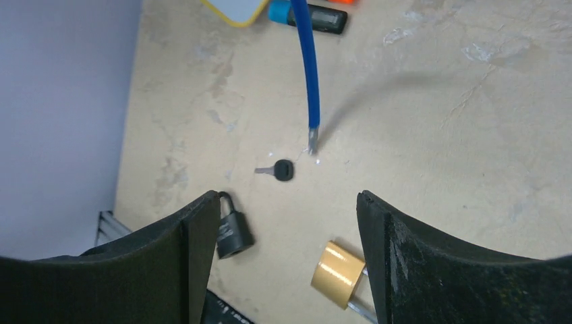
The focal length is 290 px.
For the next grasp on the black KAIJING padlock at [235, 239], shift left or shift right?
Hmm, left.

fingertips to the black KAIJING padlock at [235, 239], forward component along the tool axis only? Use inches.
Approx. 3.2in.

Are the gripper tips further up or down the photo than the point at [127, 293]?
In the photo, the gripper tips appear further up.

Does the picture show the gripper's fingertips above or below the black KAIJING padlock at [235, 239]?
The gripper's fingertips appear above the black KAIJING padlock at [235, 239] in the picture.

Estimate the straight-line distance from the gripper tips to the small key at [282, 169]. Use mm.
Something like 213mm.

